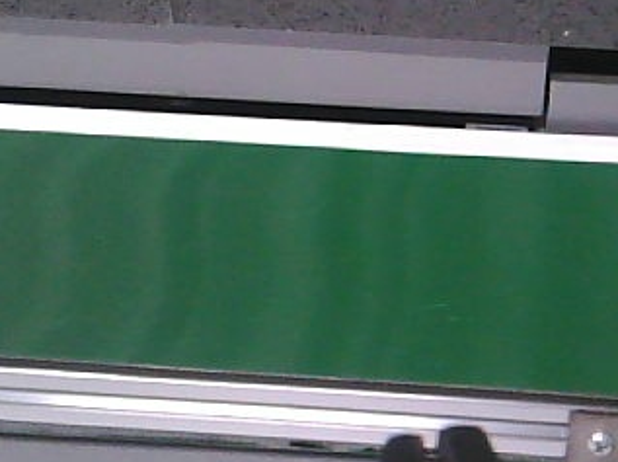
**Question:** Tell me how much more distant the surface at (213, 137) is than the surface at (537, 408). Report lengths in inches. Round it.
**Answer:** The extra depth of the surface at (213, 137) over the surface at (537, 408) is 12 inches.

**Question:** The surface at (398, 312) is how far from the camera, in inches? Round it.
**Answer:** The surface at (398, 312) appears at a camera distance of 12 inches.

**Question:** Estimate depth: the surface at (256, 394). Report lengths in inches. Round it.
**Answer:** Seen from the camera, the surface at (256, 394) lies at a depth of 11 inches.

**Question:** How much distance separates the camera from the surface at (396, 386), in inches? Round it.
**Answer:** In this image, the depth of the surface at (396, 386) is roughly 11 inches.

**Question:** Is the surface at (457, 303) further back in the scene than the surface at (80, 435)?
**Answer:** no

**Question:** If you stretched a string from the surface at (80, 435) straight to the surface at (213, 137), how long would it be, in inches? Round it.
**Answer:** The distance separating the surface at (80, 435) and the surface at (213, 137) is roughly 10 inches.

